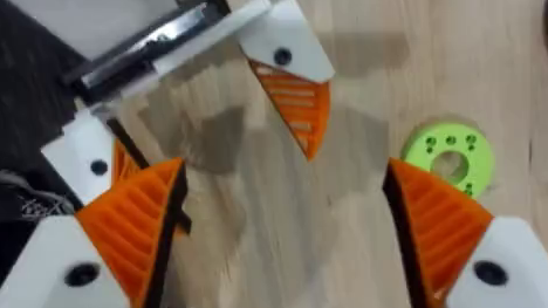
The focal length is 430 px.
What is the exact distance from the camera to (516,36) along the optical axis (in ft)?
1.36

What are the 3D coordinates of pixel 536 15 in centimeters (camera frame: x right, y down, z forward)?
(25.1, -13.2, 41.0)

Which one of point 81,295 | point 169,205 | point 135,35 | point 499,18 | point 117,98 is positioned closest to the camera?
point 81,295

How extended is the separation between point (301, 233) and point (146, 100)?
217 mm

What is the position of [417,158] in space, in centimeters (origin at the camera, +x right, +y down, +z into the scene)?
(14.3, 0.5, 42.6)

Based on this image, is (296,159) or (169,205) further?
(296,159)

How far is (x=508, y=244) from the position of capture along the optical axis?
121 millimetres

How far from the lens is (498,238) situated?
0.404 ft

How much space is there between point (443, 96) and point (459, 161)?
0.232 feet

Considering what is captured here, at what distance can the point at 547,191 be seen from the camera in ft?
1.49

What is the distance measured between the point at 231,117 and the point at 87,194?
0.20 m

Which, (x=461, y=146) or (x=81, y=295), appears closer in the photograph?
(x=81, y=295)

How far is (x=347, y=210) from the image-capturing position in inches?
18.31

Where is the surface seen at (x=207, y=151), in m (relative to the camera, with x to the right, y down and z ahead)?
(-0.070, -0.002, 0.451)

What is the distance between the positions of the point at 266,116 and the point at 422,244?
1.052 ft

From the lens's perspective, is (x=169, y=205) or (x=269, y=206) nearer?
(x=169, y=205)

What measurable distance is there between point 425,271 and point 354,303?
1.318ft

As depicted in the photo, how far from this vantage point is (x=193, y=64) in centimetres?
42.8

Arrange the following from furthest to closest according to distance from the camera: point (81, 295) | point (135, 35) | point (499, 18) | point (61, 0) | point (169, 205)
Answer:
1. point (499, 18)
2. point (135, 35)
3. point (61, 0)
4. point (169, 205)
5. point (81, 295)

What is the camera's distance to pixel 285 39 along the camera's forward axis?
250 mm

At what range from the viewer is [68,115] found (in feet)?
4.23

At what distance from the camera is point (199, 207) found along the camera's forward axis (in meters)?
0.47

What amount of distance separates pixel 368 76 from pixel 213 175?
0.620 ft
